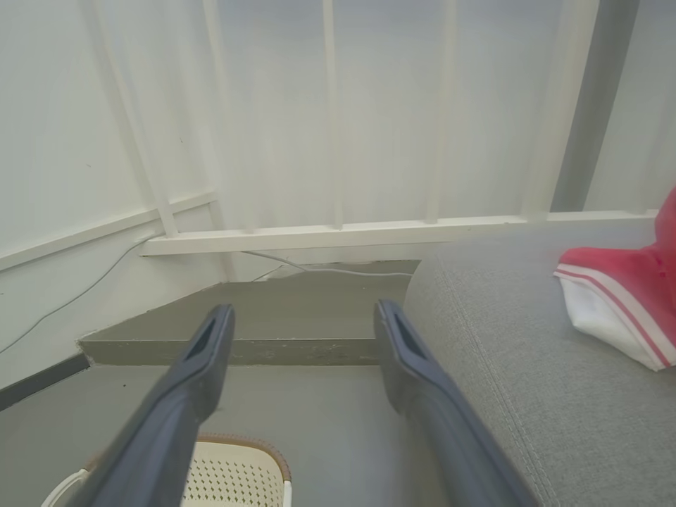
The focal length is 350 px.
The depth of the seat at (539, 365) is 12 inches.
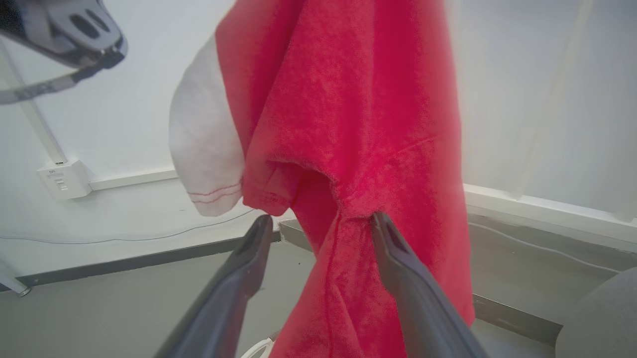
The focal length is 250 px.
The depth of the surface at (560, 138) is 27 inches.
